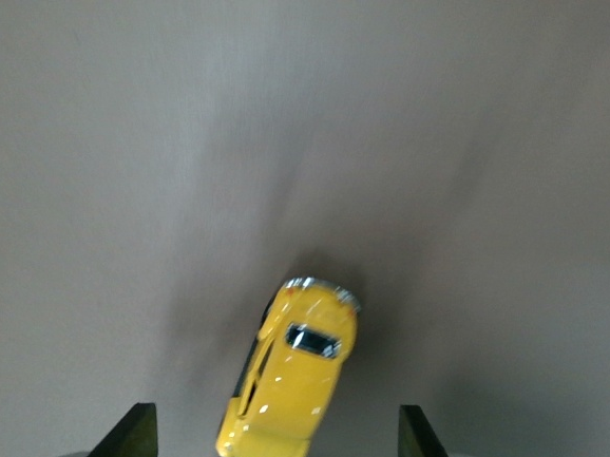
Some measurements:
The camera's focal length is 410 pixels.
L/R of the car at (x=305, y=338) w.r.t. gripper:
right
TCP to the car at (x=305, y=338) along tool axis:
1.6 cm
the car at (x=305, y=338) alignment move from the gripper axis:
right by 1.0 cm; up by 2.6 cm
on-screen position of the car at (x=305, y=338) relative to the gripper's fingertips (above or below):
above
